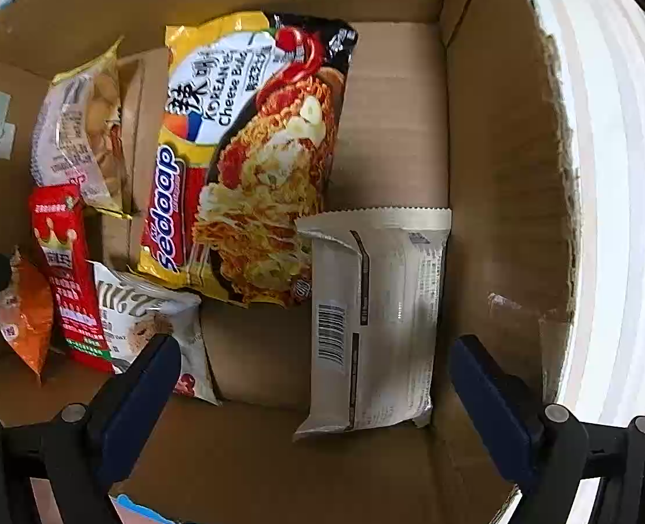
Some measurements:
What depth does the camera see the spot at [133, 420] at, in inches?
2.6 inches from the camera.
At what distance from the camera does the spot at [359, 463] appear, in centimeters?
The camera is 13.1 centimeters from the spot at [359, 463].
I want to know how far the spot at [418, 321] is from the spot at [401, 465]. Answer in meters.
Estimated: 0.061 meters.
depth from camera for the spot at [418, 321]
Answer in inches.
About 5.3 inches.
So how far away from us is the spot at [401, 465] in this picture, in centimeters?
It's roughly 12.9 centimeters from the lens.
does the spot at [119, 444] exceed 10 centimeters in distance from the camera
No.
